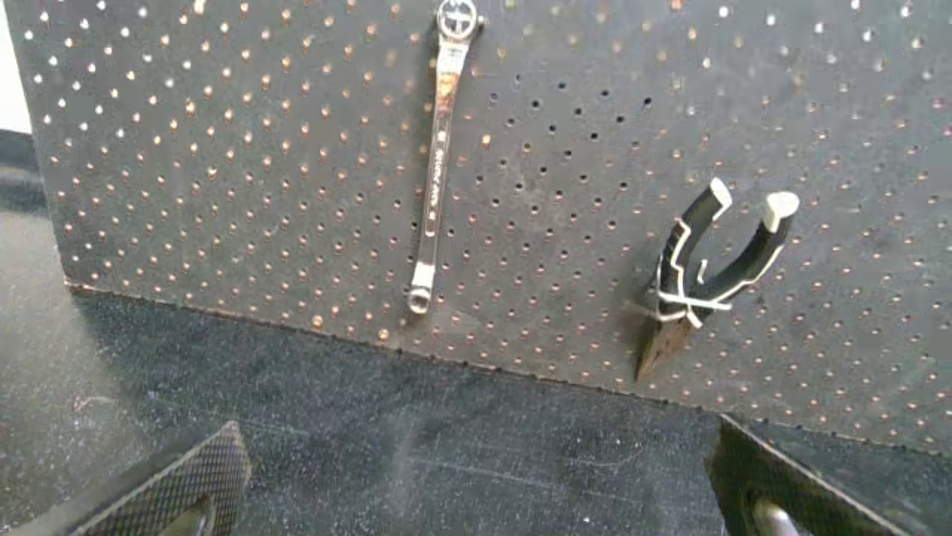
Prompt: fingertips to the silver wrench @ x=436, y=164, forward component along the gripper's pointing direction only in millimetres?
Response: Approximately 219 millimetres.

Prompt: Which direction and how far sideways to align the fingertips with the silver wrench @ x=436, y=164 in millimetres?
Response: 32 millimetres to the left.

